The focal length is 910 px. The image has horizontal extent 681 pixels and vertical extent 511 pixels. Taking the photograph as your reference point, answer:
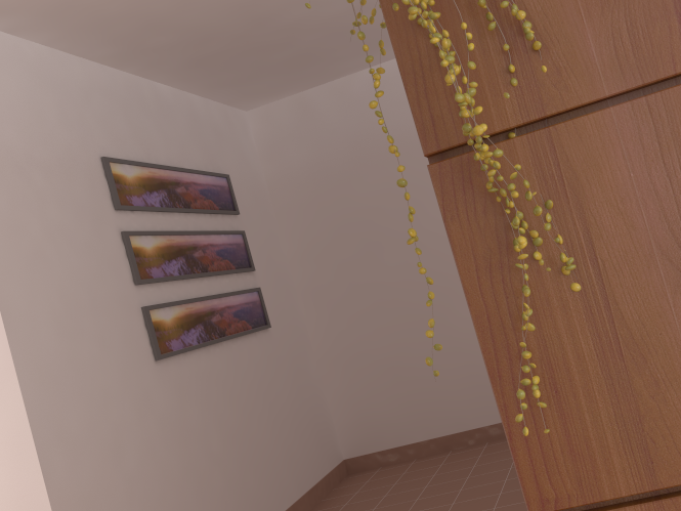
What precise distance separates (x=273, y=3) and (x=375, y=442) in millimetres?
2982

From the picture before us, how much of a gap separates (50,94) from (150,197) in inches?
29.8

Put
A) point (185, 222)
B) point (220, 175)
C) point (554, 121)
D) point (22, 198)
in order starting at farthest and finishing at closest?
point (220, 175), point (185, 222), point (22, 198), point (554, 121)

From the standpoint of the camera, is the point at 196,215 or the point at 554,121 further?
the point at 196,215

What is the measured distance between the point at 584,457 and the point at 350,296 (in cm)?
498

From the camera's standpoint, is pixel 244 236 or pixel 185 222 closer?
pixel 185 222

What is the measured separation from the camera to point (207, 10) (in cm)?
404

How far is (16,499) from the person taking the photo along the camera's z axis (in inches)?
124

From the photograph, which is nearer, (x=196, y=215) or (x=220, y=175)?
(x=196, y=215)

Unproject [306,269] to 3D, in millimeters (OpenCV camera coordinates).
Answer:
(-223, 94, 6003)

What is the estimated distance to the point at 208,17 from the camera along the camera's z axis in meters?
4.13

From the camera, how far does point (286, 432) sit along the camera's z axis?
5.20 meters

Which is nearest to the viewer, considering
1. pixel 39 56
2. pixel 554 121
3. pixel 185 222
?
pixel 554 121

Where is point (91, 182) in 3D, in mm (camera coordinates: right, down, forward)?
(-1083, -317, 3968)

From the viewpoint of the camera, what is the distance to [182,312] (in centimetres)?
441

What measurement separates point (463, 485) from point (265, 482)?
40.5 inches

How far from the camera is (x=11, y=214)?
11.1 ft

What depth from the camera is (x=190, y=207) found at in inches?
190

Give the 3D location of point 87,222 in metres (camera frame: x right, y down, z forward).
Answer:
(-1.07, -0.14, 3.84)

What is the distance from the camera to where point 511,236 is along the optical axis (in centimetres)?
96

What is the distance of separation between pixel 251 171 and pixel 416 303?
1359 millimetres

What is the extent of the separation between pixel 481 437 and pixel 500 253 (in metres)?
4.92

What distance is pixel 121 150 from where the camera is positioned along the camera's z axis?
14.1ft
